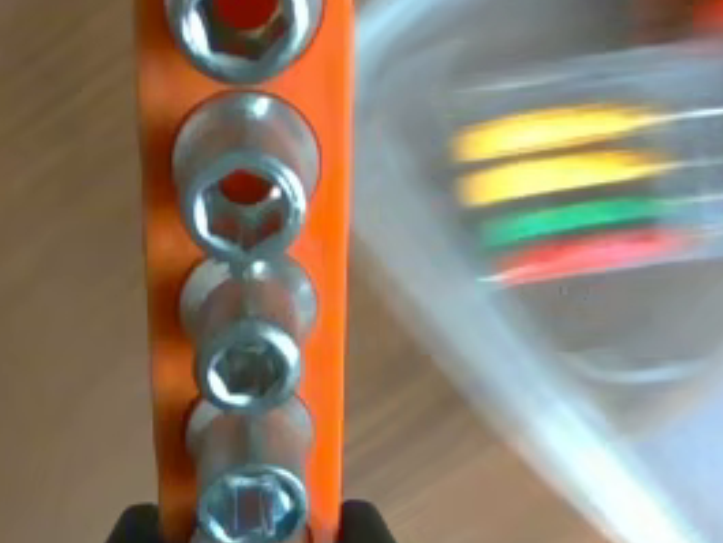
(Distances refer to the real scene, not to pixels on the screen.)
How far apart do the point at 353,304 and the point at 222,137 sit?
0.252 metres

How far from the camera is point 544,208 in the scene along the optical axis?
0.315 meters

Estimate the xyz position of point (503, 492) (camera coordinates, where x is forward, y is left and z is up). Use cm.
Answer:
(33.7, -5.1, -8.1)

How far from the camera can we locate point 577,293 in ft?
1.060

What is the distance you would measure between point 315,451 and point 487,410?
0.831ft

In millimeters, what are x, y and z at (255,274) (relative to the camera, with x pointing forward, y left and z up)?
(78, 10, 0)

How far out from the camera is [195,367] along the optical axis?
7.8cm

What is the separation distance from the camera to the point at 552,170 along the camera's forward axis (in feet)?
1.027

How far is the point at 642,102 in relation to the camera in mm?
311

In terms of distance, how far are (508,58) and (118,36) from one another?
0.445 feet

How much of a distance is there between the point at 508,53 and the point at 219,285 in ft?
0.815

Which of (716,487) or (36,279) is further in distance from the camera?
(716,487)

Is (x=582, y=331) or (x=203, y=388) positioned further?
(x=582, y=331)

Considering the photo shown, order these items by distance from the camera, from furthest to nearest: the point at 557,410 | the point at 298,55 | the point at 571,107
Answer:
the point at 557,410 → the point at 571,107 → the point at 298,55

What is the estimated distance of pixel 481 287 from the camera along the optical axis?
0.322m

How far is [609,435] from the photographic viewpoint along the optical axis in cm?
33.4

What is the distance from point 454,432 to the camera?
0.332 m

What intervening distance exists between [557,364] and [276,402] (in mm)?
263

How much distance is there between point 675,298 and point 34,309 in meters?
0.231

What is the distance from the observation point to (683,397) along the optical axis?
332 millimetres

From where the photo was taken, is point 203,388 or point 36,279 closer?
point 203,388

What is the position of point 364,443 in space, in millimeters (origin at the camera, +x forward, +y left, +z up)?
(332, 0, -63)

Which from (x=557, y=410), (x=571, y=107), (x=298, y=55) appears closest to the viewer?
(x=298, y=55)
